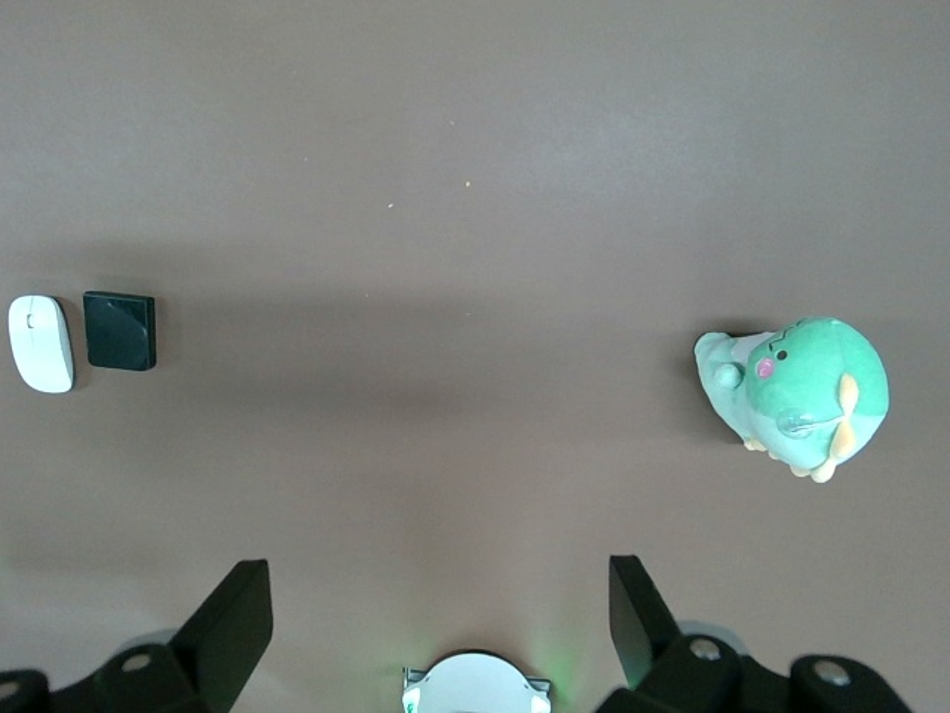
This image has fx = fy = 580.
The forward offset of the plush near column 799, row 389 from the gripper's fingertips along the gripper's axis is 28 cm.
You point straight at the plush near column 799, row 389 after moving 26 cm to the right and 0 cm up.
